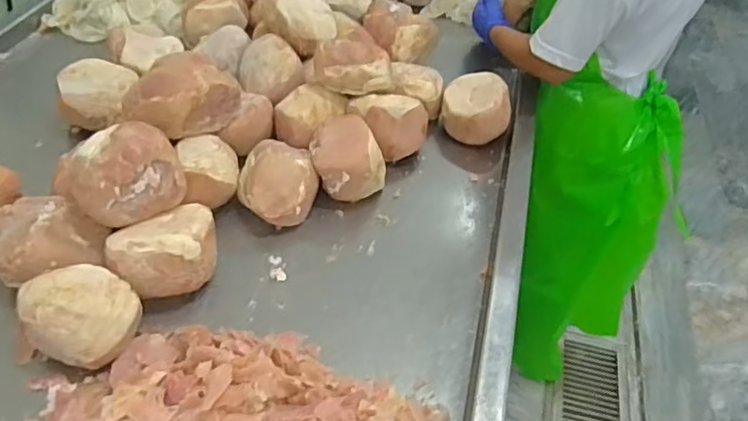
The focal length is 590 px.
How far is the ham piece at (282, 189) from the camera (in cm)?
90.9
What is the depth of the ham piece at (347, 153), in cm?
93.6
